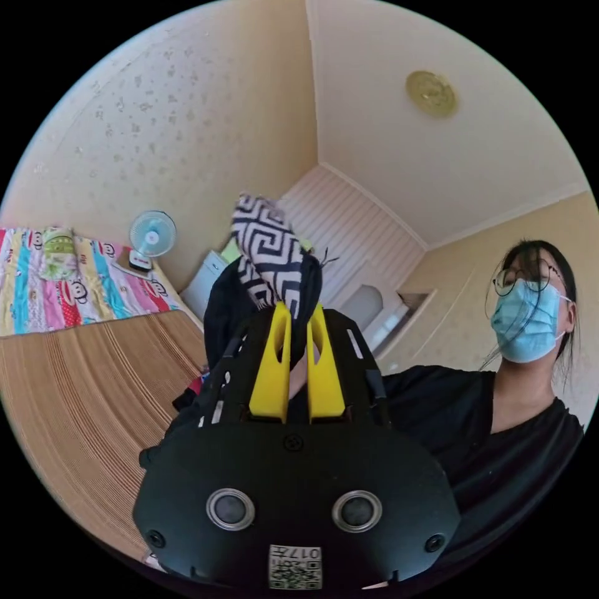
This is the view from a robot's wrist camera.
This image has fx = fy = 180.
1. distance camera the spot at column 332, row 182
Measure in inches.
92.1 in.
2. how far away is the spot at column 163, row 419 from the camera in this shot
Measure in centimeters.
Depth: 47.8 cm.
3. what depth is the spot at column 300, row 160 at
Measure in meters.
The camera is 2.027 m from the spot at column 300, row 160.
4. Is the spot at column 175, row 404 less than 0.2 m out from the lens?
No.
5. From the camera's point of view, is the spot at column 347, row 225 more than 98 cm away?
Yes.
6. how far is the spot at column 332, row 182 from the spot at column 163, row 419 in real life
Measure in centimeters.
The distance is about 319.1 cm.
